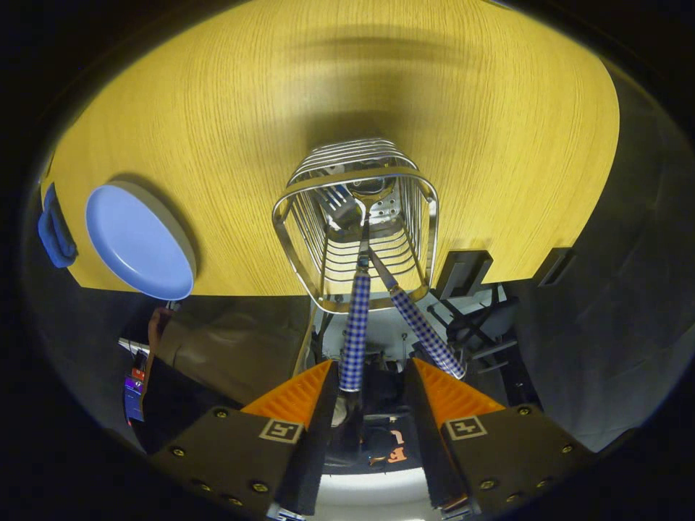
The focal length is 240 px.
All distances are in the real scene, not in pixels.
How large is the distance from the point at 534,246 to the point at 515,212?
0.270ft

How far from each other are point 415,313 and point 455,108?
19.7 cm

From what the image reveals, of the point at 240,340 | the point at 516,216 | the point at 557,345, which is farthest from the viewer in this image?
the point at 557,345

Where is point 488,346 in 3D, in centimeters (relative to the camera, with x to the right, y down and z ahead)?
(52.1, 36.9, 72.2)

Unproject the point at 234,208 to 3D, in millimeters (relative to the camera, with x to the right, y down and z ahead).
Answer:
(-130, -69, 246)

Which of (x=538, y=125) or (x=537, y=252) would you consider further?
(x=537, y=252)

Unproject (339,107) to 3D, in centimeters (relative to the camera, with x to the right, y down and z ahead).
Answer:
(-1.2, -14.8, 16.1)

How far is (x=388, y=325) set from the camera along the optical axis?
1282 millimetres

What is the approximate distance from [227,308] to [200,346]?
10.5 cm

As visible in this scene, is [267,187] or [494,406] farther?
[267,187]

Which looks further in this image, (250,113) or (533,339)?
(533,339)

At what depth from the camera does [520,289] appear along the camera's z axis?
816 mm

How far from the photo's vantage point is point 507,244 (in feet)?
0.848

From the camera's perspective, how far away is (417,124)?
16.6 centimetres

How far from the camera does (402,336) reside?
1.342m

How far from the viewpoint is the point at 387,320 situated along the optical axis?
126.0 cm

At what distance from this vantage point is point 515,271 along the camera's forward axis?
0.961 ft

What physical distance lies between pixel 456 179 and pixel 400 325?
1.210m

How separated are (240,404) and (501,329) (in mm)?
998

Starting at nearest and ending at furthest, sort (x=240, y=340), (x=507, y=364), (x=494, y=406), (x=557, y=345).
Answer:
(x=494, y=406) → (x=240, y=340) → (x=557, y=345) → (x=507, y=364)

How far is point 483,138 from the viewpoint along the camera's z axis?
167 millimetres

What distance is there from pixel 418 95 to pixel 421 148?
0.193 feet

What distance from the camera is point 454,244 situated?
264 millimetres
